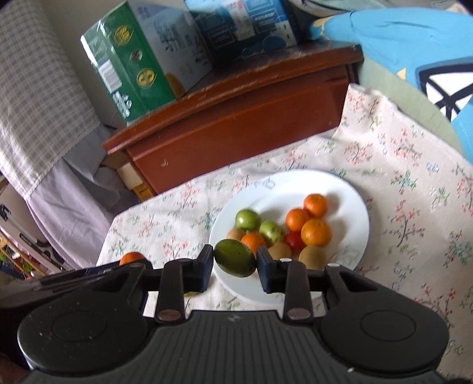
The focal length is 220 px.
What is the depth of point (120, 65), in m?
0.27
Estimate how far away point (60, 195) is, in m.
0.49
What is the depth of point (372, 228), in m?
0.22
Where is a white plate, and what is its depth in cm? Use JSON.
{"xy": [271, 196], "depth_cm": 32.0}
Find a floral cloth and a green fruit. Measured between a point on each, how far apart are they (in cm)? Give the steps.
Floral cloth: pixel (414, 184), depth ≈ 22.0 cm
Green fruit: pixel (232, 255), depth ≈ 13.4 cm
Offset across the image ≈ 24.9 cm
Depth offset = 22.0 − 13.4 = 8.6 cm
Total distance = √(offset across the image² + depth offset²) = √(24.9² + 8.6²) = 26.3 cm
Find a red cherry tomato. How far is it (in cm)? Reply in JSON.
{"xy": [293, 239], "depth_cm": 23.7}
